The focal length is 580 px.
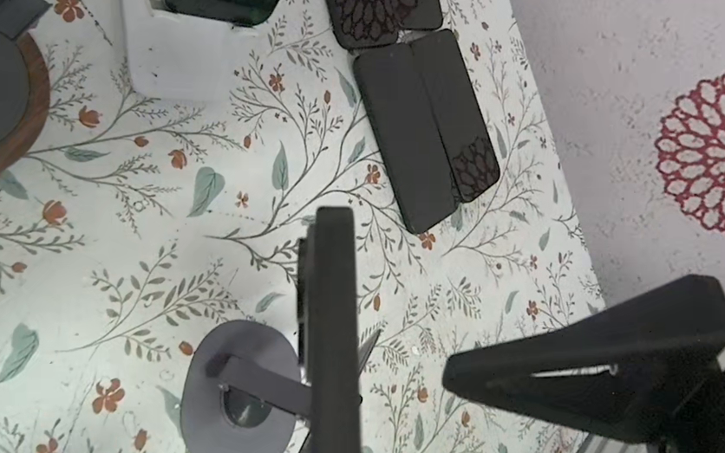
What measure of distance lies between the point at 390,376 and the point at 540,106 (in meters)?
0.37

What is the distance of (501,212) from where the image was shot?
0.58 metres

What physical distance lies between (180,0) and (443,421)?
0.36 meters

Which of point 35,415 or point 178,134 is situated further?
point 178,134

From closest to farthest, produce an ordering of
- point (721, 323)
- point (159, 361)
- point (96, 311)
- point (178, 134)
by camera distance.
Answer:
1. point (721, 323)
2. point (96, 311)
3. point (159, 361)
4. point (178, 134)

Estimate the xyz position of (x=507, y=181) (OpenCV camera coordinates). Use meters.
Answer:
(0.146, -0.045, 0.599)

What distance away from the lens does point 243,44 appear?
39.3 centimetres

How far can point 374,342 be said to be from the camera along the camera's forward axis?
0.44 m

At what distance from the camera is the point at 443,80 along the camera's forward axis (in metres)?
0.53

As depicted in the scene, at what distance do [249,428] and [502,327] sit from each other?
0.28 m

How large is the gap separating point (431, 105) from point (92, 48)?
0.953 ft

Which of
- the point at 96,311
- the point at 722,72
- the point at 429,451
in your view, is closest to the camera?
the point at 96,311

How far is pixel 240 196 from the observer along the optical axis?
378 mm

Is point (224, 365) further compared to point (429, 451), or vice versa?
point (429, 451)

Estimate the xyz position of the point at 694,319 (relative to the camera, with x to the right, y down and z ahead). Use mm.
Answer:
(90, 23, 166)

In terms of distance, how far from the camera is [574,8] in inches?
26.43

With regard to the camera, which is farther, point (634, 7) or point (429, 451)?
point (634, 7)

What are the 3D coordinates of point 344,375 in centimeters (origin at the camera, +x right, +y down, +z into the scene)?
(-0.3, 2.1, 9.3)

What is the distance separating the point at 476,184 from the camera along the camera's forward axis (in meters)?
0.55

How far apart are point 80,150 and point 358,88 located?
226mm

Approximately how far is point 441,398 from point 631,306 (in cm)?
33.4

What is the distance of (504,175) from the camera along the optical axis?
594 millimetres

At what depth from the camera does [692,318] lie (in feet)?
0.54
